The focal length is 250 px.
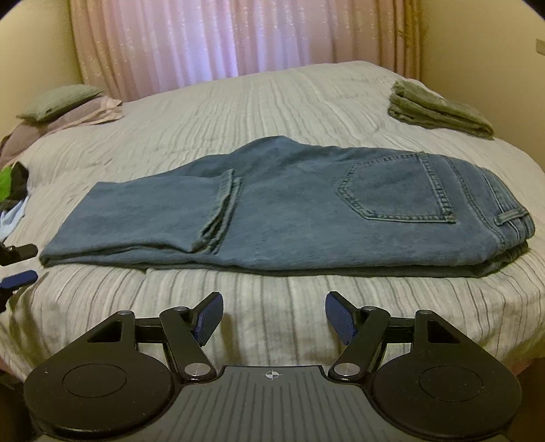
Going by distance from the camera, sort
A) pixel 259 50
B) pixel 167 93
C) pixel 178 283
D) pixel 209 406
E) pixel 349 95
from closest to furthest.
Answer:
pixel 209 406, pixel 178 283, pixel 349 95, pixel 167 93, pixel 259 50

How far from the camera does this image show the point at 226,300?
166mm

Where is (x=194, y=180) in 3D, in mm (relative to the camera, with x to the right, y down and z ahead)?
(-97, -69, 324)

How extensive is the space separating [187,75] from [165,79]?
167 mm

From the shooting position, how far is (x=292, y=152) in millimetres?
319

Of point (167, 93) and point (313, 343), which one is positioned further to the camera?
point (167, 93)

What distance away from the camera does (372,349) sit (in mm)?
64

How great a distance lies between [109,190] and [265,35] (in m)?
1.547

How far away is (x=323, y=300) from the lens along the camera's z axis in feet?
0.511

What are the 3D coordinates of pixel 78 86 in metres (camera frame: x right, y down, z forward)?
(-0.888, -0.686, 0.779)

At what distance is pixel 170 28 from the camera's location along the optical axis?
1.182m

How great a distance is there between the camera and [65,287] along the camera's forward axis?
177mm

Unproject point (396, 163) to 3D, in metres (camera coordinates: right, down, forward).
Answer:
(0.151, -0.081, 0.261)

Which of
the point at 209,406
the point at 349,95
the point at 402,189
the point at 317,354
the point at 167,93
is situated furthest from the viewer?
the point at 167,93

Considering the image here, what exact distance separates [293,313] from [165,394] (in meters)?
0.115

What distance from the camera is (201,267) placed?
196mm

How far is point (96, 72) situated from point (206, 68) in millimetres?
816

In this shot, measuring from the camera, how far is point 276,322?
0.150 m

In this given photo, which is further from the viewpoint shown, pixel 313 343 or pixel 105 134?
pixel 105 134

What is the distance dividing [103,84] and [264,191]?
1865 millimetres

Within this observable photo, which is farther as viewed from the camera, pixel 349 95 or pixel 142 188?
pixel 349 95

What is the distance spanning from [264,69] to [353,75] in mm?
880

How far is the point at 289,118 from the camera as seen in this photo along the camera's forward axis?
0.527 meters
